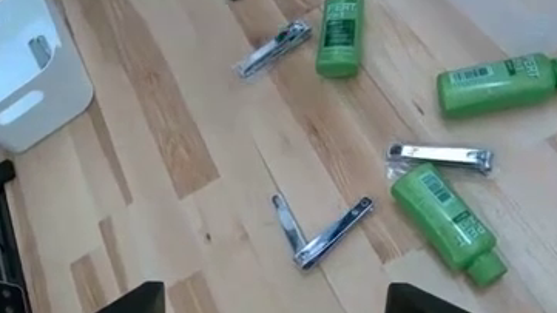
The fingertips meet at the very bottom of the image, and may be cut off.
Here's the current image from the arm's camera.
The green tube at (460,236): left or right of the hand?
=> Looks like right.
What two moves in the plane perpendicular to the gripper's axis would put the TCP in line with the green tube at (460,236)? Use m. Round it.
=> It's 0.15 m right and 0.08 m down.
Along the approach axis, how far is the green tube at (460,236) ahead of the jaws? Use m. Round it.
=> 0.24 m forward.
